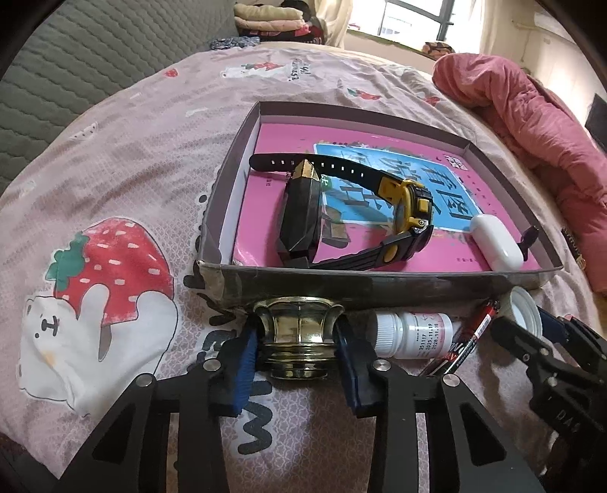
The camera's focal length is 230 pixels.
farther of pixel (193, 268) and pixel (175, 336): Pixel (193, 268).
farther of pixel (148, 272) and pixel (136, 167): Pixel (136, 167).
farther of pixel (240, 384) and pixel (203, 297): Pixel (203, 297).
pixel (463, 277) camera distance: 3.9in.
